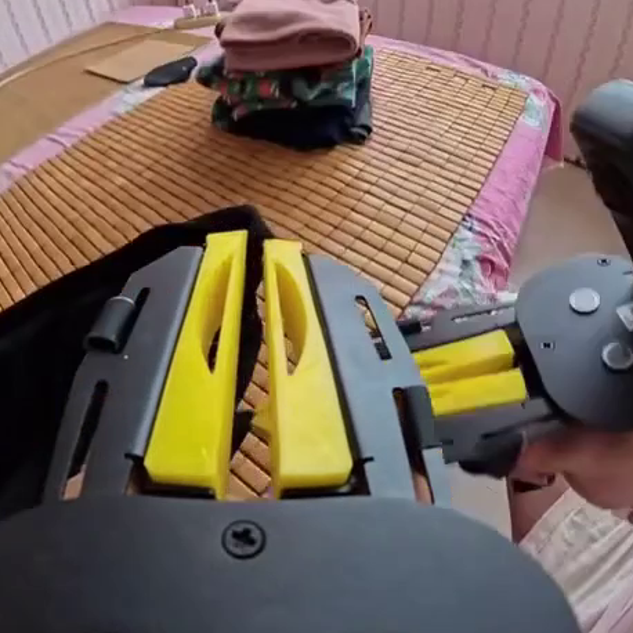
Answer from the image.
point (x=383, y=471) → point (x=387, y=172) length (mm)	765
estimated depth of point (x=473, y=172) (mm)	758
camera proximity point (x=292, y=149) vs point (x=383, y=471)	point (x=383, y=471)
